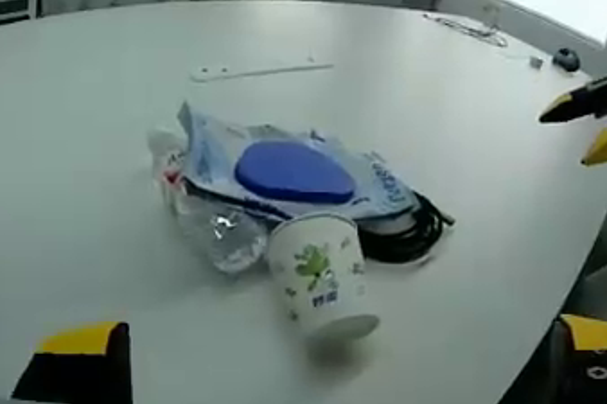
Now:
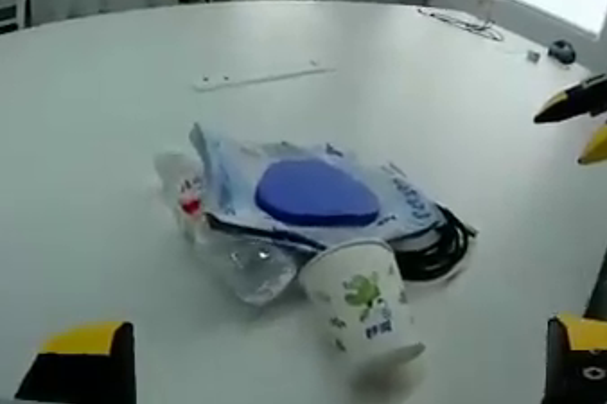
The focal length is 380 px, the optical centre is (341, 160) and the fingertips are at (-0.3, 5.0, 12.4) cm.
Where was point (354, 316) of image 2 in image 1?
[303, 286]
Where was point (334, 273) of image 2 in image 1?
[292, 243]
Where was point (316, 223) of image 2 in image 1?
[290, 198]
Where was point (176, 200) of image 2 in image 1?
[163, 172]
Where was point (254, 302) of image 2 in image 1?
[227, 270]
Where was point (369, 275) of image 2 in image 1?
[320, 246]
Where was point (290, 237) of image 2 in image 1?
[261, 208]
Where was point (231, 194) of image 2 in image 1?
[210, 165]
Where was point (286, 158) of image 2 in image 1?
[268, 140]
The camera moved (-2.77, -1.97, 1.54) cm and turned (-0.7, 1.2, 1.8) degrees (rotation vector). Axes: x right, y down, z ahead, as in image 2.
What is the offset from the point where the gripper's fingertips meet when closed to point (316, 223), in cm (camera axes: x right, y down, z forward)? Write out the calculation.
Match in image 1: (290, 198)
Lens distortion: small
With the camera's turn undone = (290, 198) rotated by (0.7, -1.2, -1.8) degrees = (283, 195)
Shift in x = 283 - 316 = -33 px
Pixels from centre = 283 - 341 = -58 px
Depth = (focal length * move right - pixels from centre * move ahead) / shift = (380 * (-2.77) - (-58) * 1.54) / (-33) = (-1052.6 - (-89.32)) / (-33) = -963.28 / (-33) = 29.2 cm
Right of the camera = (x - centre x) * depth / focal length = (316 - 341) * 29.2 / 380 = -1.9 cm
Down from the camera = (y - centre y) * depth / focal length = (223 - 160) * 29.2 / 380 = 4.8 cm
Offset = (right, down, depth) - fingertips = (-1.9, 4.8, 29.2) - (-0.3, 5.0, 12.4) = (-1.6, -0.2, 16.8) cm
Between the fingers? no
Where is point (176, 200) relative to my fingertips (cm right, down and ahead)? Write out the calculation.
Match in image 1: (163, 172)
Lens distortion: large, but it has little effect on this depth
With the camera's turn undone = (163, 172) rotated by (0.7, -1.2, -1.8) degrees = (154, 173)
Shift in y = 173 - 200 = -27 px
Pixels from centre = 173 - 160 = 13 px
Depth = (focal length * move down - pixels from centre * move ahead) / shift = (380 * (-1.97) - 13 * 1.54) / (-27) = (-748.6 - 20.02) / (-27) = -768.62 / (-27) = 28.5 cm
Right of the camera ~ -13.3 cm
Down from the camera ~ 3.2 cm
Offset = (right, down, depth) - fingertips = (-13.3, 3.2, 28.5) - (-0.3, 5.0, 12.4) = (-13.0, -1.8, 16.1) cm
Between the fingers? no
